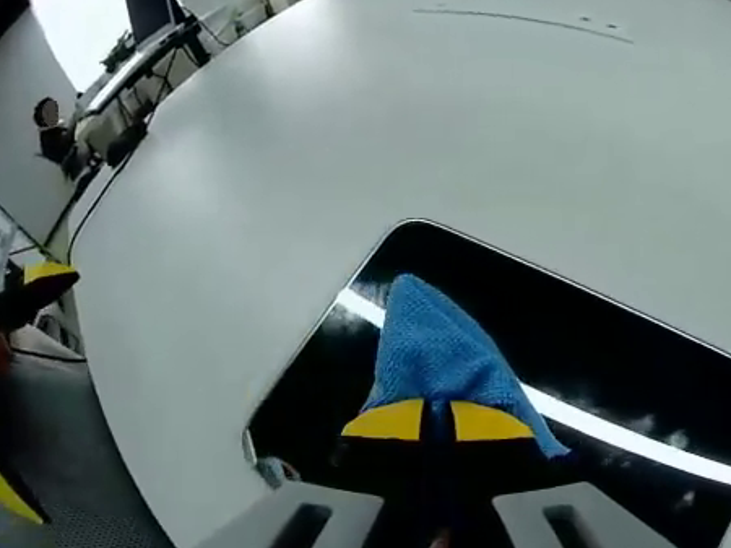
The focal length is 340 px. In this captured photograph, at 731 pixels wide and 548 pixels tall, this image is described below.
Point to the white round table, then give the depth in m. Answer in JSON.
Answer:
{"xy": [562, 98], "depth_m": 0.200}

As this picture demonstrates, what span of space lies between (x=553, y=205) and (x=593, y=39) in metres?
0.25

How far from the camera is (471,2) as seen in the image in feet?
1.13

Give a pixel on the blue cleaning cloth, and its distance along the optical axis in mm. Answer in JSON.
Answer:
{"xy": [432, 350], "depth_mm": 110}

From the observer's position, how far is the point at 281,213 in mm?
228

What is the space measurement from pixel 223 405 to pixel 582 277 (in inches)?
7.86

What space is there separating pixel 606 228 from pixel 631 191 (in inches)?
1.40

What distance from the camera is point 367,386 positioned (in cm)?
14.8

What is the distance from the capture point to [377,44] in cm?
33.0

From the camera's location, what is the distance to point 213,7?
3236 mm

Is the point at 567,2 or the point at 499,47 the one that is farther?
the point at 567,2

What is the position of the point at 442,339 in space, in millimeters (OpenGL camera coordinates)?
(25, -22, -111)

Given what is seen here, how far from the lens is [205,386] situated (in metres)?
0.18

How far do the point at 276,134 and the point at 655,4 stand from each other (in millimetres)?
600

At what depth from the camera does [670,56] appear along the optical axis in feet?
0.62

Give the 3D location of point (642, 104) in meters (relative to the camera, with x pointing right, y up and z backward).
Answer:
(0.207, 0.129, -0.173)

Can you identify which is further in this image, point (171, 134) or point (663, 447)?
point (171, 134)

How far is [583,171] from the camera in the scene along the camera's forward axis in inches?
6.50

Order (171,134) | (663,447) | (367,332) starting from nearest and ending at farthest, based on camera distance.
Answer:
(663,447) < (367,332) < (171,134)
